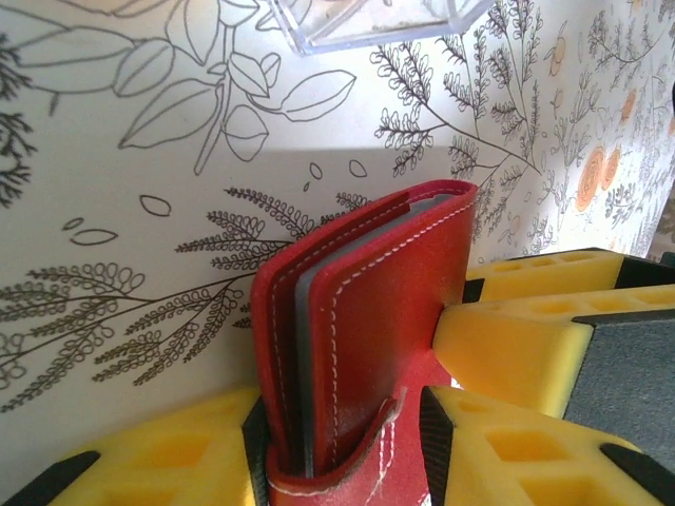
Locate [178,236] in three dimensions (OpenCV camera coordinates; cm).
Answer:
(-2.8, -0.3, 7.2)

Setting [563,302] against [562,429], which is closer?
[562,429]

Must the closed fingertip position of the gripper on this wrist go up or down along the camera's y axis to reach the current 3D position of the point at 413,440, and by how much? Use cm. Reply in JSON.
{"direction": "down", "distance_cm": 2.1}

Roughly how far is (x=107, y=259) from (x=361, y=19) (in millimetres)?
68

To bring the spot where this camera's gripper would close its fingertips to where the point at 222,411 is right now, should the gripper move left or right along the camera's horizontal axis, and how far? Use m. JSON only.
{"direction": "left", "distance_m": 0.024}

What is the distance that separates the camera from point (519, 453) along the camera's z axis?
0.232 feet

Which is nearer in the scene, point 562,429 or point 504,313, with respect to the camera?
point 562,429

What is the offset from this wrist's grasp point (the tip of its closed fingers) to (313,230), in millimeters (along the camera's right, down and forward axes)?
(-8, -40, 0)

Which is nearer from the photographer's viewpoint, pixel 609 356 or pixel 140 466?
pixel 140 466

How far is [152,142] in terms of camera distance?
0.210 ft

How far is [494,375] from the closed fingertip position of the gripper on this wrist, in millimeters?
37

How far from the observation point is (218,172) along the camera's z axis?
7.3 centimetres

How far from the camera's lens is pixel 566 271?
13.6 centimetres

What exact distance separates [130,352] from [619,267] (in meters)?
0.143

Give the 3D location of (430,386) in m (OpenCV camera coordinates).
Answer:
(0.019, 0.028, 0.088)

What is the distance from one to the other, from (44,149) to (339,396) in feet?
0.207

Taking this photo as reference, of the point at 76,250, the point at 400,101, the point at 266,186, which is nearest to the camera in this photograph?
the point at 76,250

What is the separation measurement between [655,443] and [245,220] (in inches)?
3.91

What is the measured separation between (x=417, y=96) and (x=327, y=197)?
0.037 metres

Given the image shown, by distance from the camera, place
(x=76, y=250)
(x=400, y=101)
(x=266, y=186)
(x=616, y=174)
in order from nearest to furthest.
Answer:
(x=76, y=250) → (x=266, y=186) → (x=400, y=101) → (x=616, y=174)

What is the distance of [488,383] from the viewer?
0.101 metres

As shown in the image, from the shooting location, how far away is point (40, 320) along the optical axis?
61 mm

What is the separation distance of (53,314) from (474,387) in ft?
0.303

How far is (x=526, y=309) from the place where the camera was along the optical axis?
10.3cm

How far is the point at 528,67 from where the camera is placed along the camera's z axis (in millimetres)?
143

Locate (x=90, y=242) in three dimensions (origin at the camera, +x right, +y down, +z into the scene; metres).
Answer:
(-0.038, -0.002, 0.062)

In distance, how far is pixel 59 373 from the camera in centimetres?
6.5
